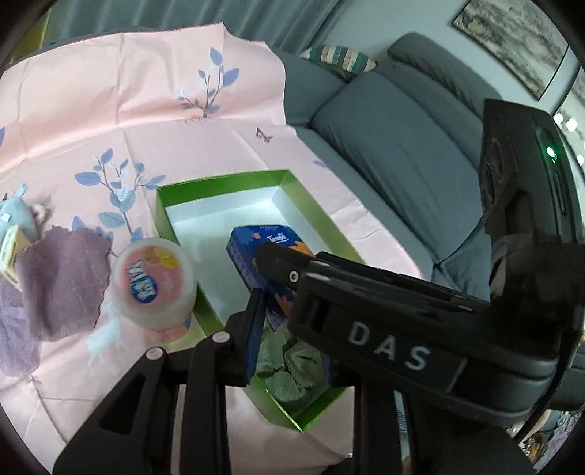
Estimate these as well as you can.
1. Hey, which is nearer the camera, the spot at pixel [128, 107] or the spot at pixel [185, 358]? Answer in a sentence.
Looking at the spot at pixel [128, 107] and the spot at pixel [185, 358], the camera sits closer to the spot at pixel [185, 358].
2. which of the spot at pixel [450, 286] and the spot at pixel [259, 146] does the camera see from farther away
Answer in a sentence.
Of the spot at pixel [450, 286] and the spot at pixel [259, 146], the one farther from the camera is the spot at pixel [450, 286].
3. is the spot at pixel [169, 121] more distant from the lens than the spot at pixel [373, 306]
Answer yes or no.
yes
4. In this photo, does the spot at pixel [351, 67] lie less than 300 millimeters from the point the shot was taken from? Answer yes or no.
no
